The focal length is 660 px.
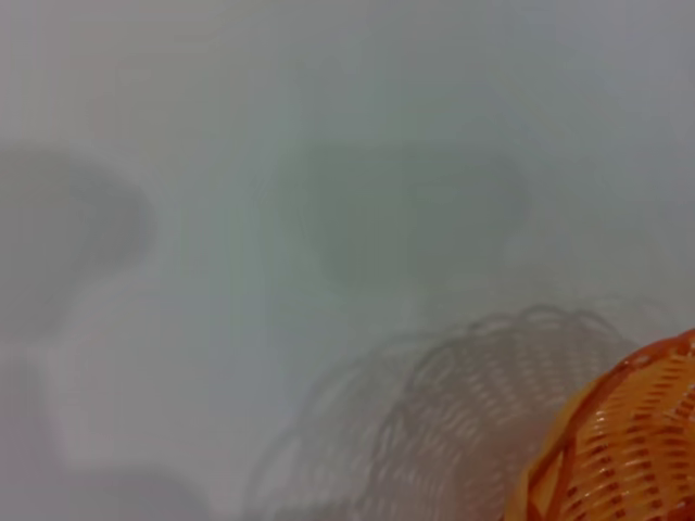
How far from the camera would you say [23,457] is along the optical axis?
0.157m

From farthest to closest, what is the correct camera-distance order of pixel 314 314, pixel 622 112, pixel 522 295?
pixel 622 112
pixel 522 295
pixel 314 314

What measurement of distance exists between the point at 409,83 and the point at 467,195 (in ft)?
0.160

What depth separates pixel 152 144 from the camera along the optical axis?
192 millimetres

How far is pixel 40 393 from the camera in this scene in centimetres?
16.2

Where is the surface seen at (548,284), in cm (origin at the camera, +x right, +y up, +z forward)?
(8.5, -0.9, 27.1)

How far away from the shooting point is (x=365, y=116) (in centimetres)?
23.9

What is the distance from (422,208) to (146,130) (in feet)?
0.335

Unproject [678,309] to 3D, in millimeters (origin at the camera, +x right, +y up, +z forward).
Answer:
(160, -22, 317)

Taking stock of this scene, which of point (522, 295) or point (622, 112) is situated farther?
point (622, 112)

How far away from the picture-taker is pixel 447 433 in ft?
0.744

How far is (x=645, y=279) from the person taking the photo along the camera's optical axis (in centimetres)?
30.9

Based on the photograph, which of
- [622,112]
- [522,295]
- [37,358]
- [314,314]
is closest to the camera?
[37,358]

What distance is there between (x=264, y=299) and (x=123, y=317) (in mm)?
42

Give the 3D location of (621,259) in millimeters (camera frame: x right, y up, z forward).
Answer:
(127, 2, 302)

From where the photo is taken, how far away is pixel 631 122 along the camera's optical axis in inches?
13.13

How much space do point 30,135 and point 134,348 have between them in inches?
2.46

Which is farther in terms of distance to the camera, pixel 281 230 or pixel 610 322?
pixel 610 322

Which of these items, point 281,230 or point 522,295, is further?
point 522,295

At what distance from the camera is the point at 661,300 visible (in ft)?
1.022

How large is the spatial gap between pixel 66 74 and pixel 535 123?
7.63 inches

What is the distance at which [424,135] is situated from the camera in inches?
9.96

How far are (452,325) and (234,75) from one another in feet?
0.374
